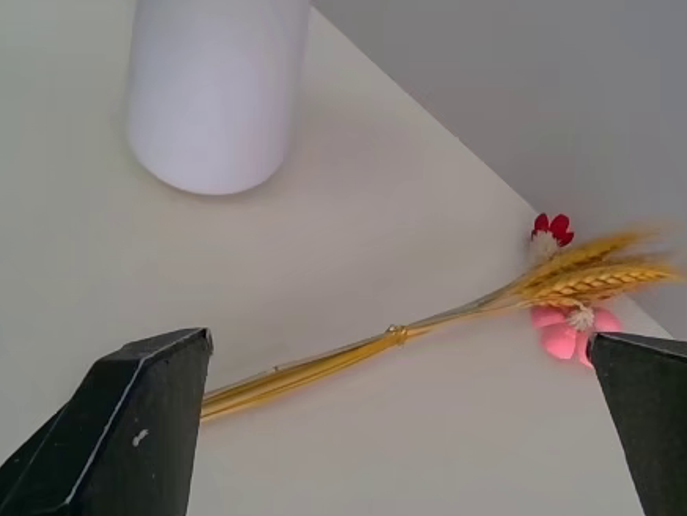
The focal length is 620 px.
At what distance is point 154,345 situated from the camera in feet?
0.293

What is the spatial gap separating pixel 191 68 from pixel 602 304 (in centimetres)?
28.6

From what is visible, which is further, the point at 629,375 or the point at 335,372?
the point at 335,372

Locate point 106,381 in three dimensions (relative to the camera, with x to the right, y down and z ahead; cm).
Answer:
(-2.8, 1.4, 7.1)

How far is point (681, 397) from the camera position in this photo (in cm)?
7.6

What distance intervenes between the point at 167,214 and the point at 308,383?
0.360ft

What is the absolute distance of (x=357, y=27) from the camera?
0.456 meters

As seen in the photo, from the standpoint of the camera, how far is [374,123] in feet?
1.329

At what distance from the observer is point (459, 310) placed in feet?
1.097

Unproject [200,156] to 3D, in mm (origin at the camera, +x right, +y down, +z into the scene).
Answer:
(-66, -47, 289)

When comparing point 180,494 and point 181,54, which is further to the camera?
point 181,54

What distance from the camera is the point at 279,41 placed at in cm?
25.7

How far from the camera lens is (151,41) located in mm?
253

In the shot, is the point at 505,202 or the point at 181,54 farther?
the point at 505,202

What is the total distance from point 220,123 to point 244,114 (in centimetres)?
1.1

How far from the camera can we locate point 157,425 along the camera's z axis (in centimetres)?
7.6

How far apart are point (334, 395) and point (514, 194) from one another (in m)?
0.208

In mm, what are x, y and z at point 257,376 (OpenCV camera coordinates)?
(-39, 53, 277)

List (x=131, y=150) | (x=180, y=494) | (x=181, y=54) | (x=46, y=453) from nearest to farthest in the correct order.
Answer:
(x=46, y=453) → (x=180, y=494) → (x=181, y=54) → (x=131, y=150)

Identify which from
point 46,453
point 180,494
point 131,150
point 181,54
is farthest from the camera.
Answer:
point 131,150

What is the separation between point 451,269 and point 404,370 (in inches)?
3.02

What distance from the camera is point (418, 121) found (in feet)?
1.390

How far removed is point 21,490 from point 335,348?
9.38 inches
